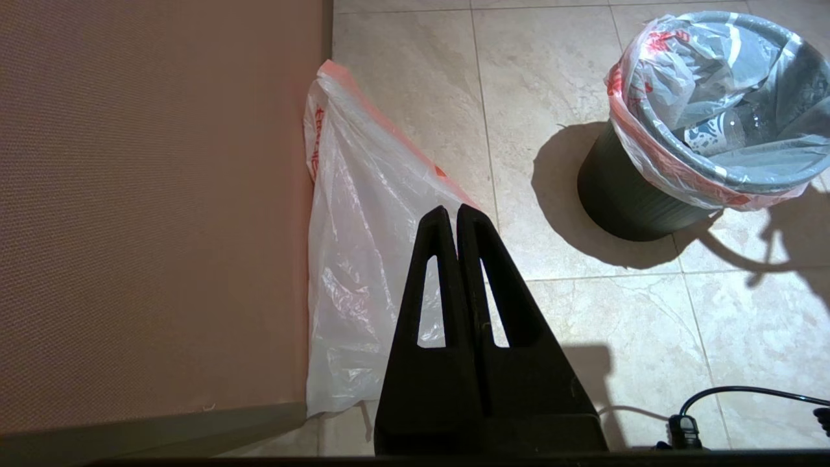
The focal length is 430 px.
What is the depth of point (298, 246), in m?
0.49
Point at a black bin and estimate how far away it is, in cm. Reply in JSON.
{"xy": [622, 200], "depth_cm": 64.5}
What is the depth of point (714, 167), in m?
0.46
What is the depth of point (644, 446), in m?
0.63
